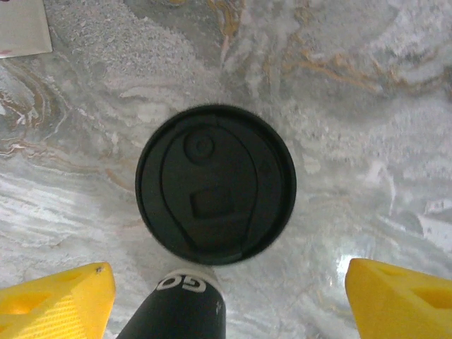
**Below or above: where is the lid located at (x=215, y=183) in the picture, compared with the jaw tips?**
Above.

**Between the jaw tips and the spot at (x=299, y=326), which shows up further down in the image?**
The spot at (x=299, y=326).

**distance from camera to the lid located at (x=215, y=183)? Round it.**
Roughly 6 inches.

